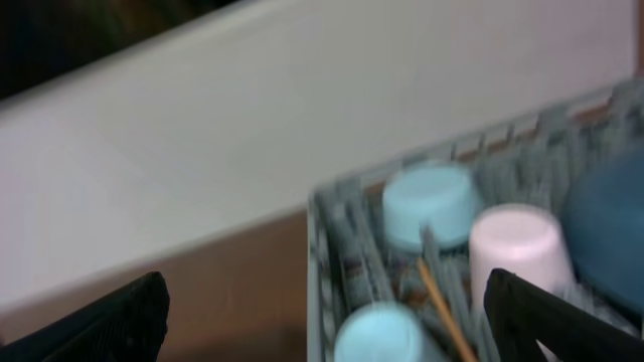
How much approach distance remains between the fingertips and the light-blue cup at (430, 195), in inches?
Around 9.0 inches.
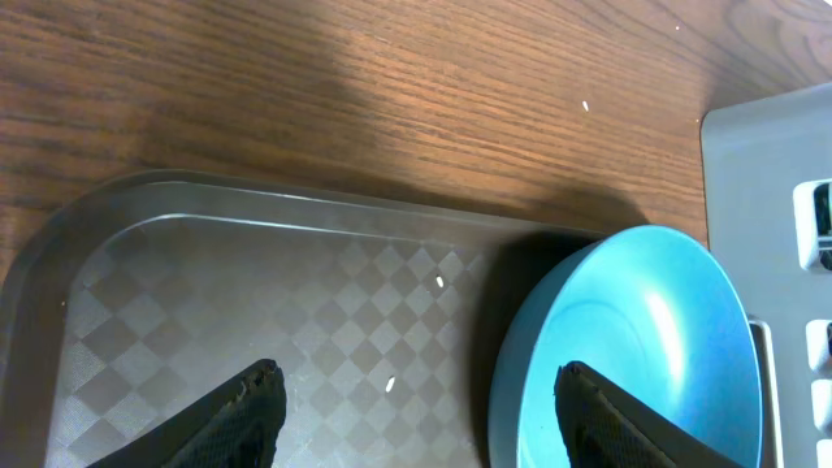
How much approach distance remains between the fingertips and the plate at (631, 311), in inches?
Around 6.2 inches.
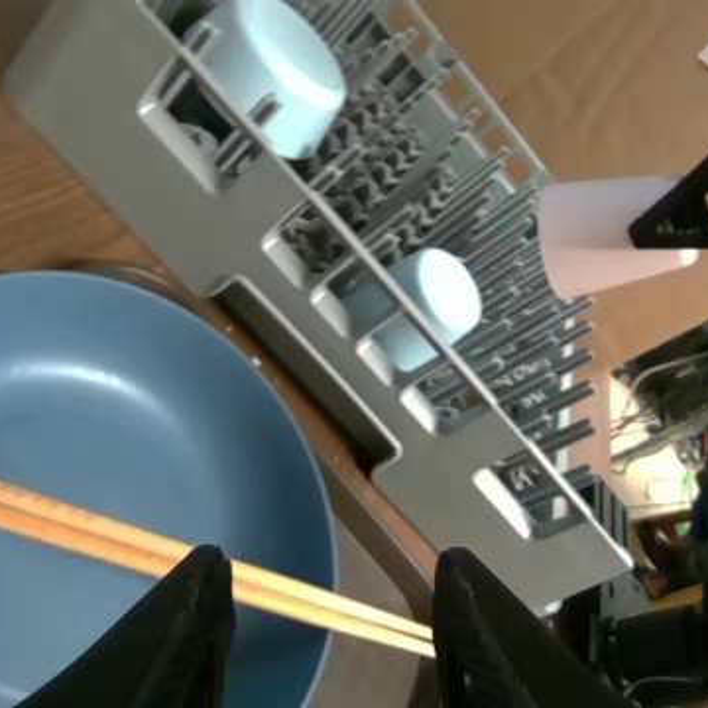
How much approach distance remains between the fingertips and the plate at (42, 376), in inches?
Around 6.7 inches.
